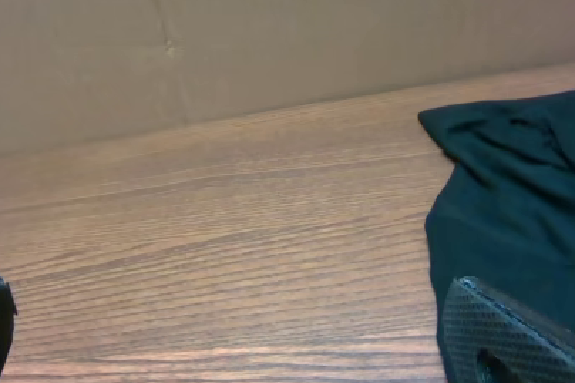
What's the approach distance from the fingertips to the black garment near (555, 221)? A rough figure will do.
21 centimeters
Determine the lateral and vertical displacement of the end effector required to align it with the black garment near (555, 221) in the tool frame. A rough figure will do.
24 centimeters right, 13 centimeters down
